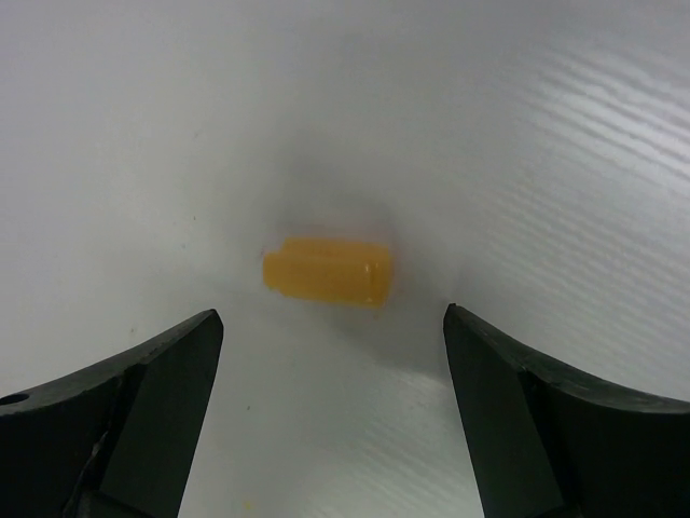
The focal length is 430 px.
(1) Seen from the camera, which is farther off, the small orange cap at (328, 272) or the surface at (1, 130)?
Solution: surface at (1, 130)
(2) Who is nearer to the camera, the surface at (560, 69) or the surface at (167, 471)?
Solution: surface at (167, 471)
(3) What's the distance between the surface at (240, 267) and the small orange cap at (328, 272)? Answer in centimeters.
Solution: 4.7
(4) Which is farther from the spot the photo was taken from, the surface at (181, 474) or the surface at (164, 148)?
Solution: surface at (164, 148)
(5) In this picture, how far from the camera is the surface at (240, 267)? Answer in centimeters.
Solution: 17.8
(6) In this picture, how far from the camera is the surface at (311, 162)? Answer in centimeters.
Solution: 16.0
